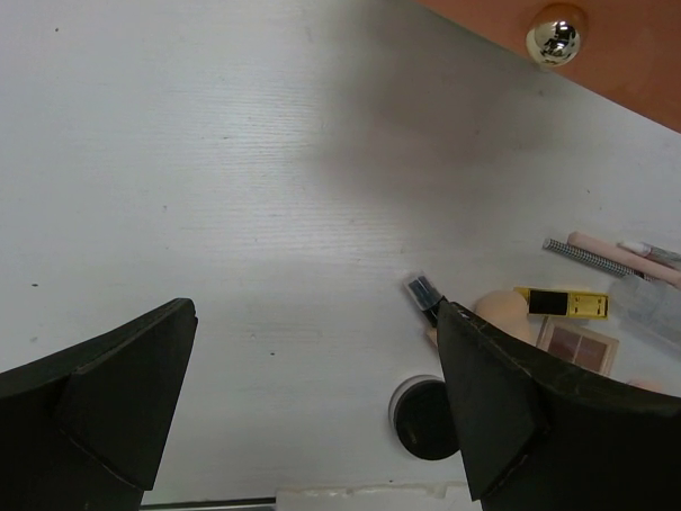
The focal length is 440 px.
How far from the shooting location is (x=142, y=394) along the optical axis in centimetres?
10.9

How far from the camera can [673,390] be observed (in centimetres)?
40.4

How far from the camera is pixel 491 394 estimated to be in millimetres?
99

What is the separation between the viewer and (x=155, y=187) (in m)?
0.349

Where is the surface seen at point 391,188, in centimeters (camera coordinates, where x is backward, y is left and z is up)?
(-37.4, -4.2, 5.6)

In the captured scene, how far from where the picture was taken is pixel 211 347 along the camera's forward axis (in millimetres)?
351

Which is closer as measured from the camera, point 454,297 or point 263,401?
point 263,401

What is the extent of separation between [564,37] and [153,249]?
0.304 metres

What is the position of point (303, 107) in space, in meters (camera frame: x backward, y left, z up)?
(-0.366, 0.031, 0.123)

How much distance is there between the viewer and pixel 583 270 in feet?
1.297

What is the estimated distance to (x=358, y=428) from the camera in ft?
1.197

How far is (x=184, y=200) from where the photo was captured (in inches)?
13.85

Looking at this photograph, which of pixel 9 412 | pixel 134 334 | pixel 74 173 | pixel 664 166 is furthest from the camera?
pixel 664 166

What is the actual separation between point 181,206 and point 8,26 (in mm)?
193

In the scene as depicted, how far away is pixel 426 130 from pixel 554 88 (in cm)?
12.6

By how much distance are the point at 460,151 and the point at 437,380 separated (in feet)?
0.636

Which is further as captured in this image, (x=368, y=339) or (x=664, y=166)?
(x=664, y=166)

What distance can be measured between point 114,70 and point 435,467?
1.378 ft

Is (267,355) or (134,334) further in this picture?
(267,355)

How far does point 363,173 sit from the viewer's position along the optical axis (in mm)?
371

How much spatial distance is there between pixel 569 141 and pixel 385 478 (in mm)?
334

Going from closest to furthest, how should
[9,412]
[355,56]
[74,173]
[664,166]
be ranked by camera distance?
[9,412] → [74,173] → [355,56] → [664,166]

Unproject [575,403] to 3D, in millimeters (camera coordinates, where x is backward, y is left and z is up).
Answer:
(-66, -35, -22)
